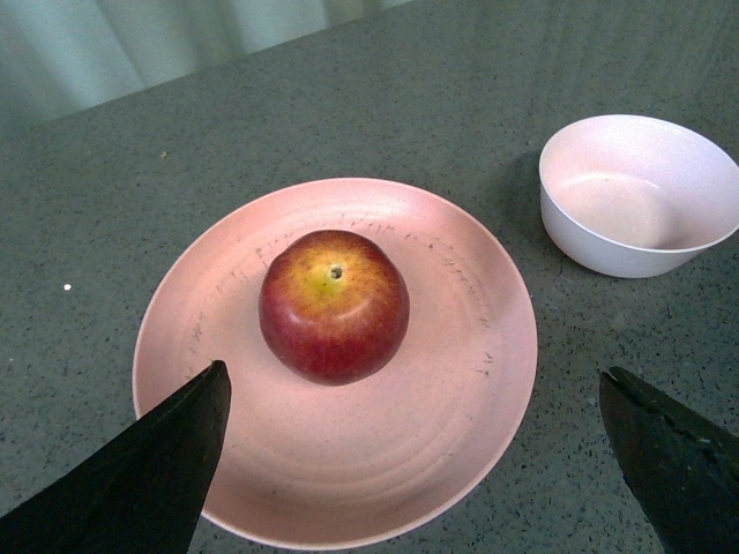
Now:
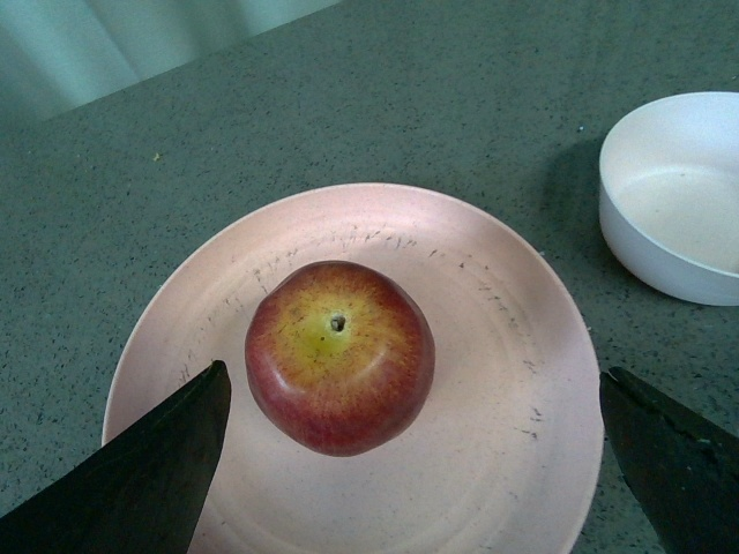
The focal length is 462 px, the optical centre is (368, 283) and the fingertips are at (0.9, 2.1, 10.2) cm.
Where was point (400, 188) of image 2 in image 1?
[381, 183]
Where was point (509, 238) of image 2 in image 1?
[469, 222]
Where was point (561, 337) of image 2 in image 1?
[508, 298]
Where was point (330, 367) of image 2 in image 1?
[332, 303]
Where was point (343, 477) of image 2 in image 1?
[334, 408]
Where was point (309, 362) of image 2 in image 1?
[315, 299]
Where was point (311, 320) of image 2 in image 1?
[316, 269]
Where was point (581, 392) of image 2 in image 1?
[521, 338]
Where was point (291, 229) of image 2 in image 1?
[288, 215]
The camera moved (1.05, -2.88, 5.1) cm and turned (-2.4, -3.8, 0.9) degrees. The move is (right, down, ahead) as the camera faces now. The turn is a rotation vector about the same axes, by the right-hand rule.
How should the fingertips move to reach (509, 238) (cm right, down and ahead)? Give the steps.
Match in image 1: (469, 222)
Lens distortion: small
Corrected for the turn = (469, 222) rotated by (2.4, 3.8, -0.9) degrees = (501, 199)
Shift in y = 199 - 238 = -39 px
Pixels from centre = 199 - 283 = -84 px
Depth = (focal length · move down - pixels from centre · move ahead) / shift = (462 · (-2.88) - (-84) · 5.1) / (-39) = (-1330.56 - (-428.4)) / (-39) = -902.16 / (-39) = 23.1 cm
Right of the camera = (x - centre x) · depth / focal length = (509 - 368) · 23.1 / 462 = 7.1 cm
Down from the camera = (y - centre y) · depth / focal length = (238 - 283) · 23.1 / 462 = -2.2 cm
From the fingertips = (right, down, depth) - fingertips = (7.1, -2.2, 23.1) - (0.9, 2.1, 10.2) = (6.2, -4.3, 12.9) cm
Between the fingers? no
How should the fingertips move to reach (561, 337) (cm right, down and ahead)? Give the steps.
Match in image 1: (508, 298)
Lens distortion: small
Corrected for the turn = (508, 298) rotated by (2.4, 3.8, -0.9) degrees = (542, 276)
Shift in y = 276 - 337 = -61 px
Pixels from centre = 276 - 283 = -7 px
Depth = (focal length · move down - pixels from centre · move ahead) / shift = (462 · (-2.88) - (-7) · 5.1) / (-61) = (-1330.56 - (-35.7)) / (-61) = -1294.86 / (-61) = 21.2 cm
Right of the camera = (x - centre x) · depth / focal length = (561 - 368) · 21.2 / 462 = 8.9 cm
Down from the camera = (y - centre y) · depth / focal length = (337 - 283) · 21.2 / 462 = 2.5 cm
From the fingertips = (right, down, depth) - fingertips = (8.9, 2.5, 21.2) - (0.9, 2.1, 10.2) = (8.0, 0.4, 11.0) cm
Between the fingers? no
